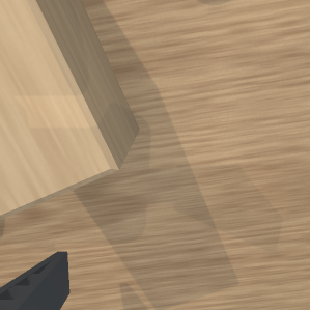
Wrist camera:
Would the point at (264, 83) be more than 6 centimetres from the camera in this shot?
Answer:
Yes
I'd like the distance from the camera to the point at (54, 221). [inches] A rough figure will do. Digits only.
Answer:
6
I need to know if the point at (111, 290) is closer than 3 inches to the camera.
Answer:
No
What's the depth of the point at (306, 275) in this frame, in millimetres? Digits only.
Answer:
155
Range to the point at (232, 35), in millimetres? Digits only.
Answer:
134
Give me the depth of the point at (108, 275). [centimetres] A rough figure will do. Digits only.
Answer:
16
